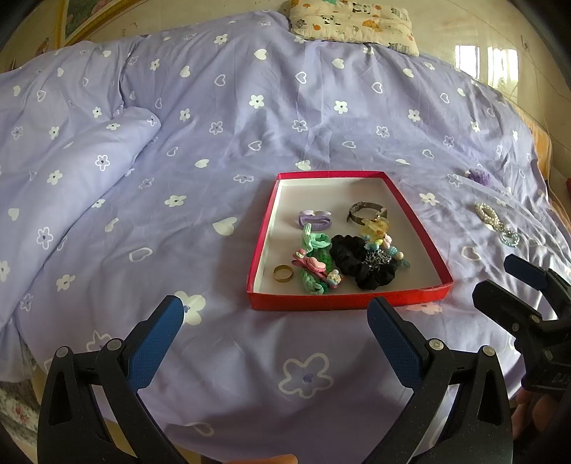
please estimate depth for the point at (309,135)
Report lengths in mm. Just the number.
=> 544
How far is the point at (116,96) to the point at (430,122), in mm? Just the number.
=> 1080
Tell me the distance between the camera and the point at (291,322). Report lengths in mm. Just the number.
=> 183
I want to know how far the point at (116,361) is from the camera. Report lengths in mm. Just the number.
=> 52
